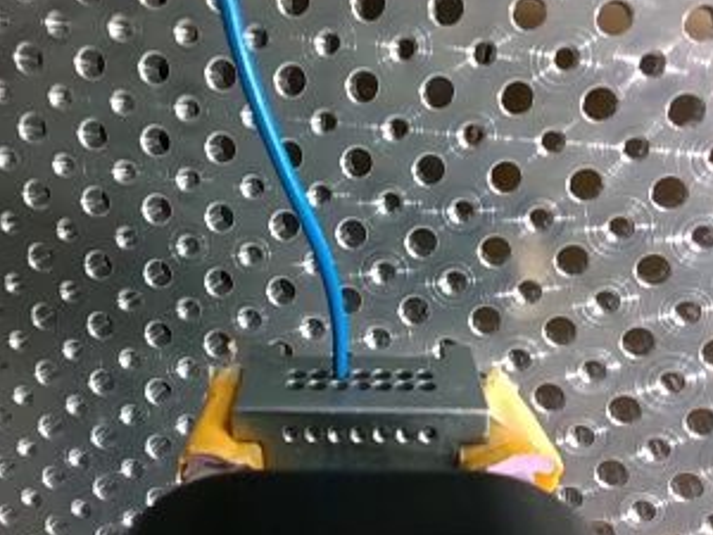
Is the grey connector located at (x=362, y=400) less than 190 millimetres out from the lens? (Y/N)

Y.

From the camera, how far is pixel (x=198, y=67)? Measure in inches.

Approximately 7.9 inches.

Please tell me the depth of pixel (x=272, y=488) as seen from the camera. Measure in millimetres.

Approximately 80 millimetres.

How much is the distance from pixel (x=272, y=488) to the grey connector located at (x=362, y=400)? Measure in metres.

Approximately 0.037 metres.

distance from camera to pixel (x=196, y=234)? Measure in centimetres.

Approximately 21.3 centimetres.

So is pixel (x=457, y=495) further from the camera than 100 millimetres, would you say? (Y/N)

N.

